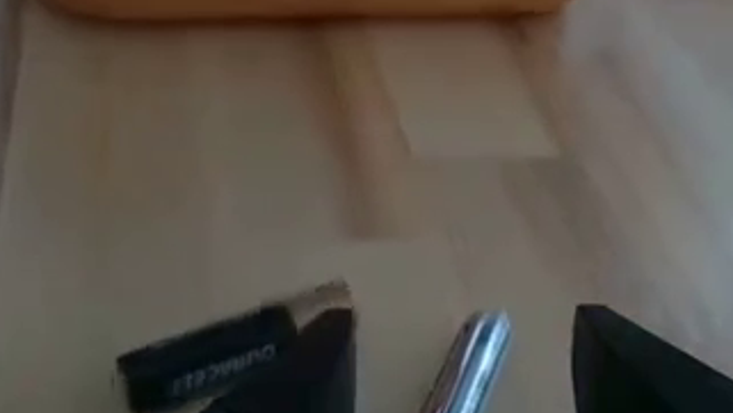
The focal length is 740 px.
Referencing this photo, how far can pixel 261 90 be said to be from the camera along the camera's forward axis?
191 millimetres

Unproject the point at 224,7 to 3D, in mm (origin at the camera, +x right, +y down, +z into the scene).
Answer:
(-38, -53, 198)

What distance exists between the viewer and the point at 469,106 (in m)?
0.203

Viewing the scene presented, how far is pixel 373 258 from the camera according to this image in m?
0.157

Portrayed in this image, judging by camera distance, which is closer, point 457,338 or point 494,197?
point 457,338

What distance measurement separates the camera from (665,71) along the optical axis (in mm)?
236

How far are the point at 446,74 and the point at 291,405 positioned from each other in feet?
0.500

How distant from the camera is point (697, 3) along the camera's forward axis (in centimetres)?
27.7

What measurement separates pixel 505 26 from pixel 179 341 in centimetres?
15.7

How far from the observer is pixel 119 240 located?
0.148 m

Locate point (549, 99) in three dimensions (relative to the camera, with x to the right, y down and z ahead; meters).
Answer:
(0.053, -0.031, 0.213)

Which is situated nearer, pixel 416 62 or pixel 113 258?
pixel 113 258

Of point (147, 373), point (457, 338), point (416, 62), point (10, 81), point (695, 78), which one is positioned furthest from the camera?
point (695, 78)

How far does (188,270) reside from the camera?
14.6 cm

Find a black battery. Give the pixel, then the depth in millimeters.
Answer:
(220, 361), 125 millimeters

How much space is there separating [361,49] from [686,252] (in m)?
0.103

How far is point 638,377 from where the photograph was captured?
0.078m

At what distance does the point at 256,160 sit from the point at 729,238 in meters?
0.118
